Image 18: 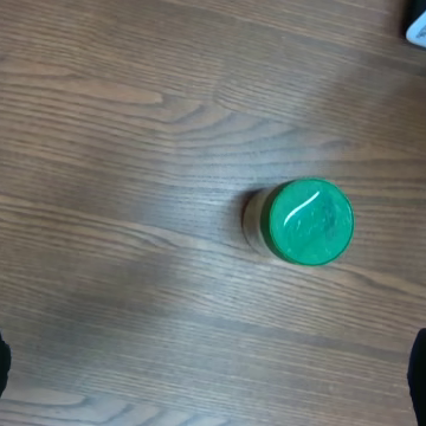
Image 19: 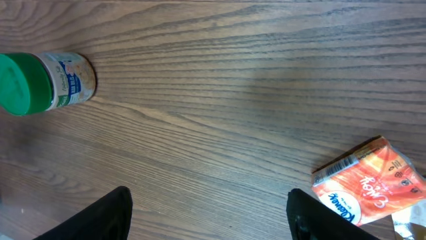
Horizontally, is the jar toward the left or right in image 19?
left
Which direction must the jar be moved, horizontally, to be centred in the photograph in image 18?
left
